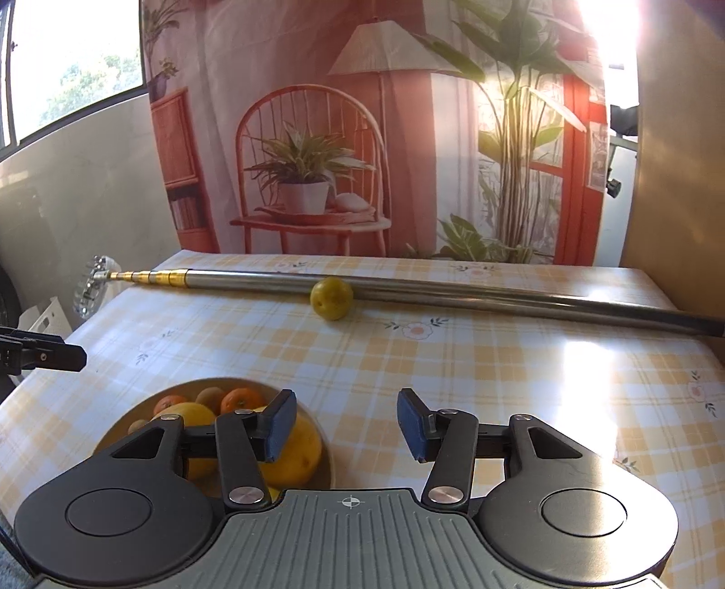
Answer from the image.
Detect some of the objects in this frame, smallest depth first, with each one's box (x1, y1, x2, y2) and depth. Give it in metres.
- yellow fruit: [258, 413, 322, 489]; 0.184 m
- brown bowl: [93, 378, 334, 497]; 0.190 m
- yellow fruit: [154, 402, 217, 480]; 0.202 m
- brown round fruit: [153, 395, 189, 416]; 0.239 m
- brown round fruit: [221, 388, 266, 414]; 0.245 m
- brown round fruit: [196, 387, 226, 415]; 0.253 m
- long metal pole: [93, 269, 725, 338]; 0.345 m
- yellow fruit: [310, 276, 353, 321]; 0.361 m
- printed fabric backdrop: [143, 0, 608, 265]; 0.602 m

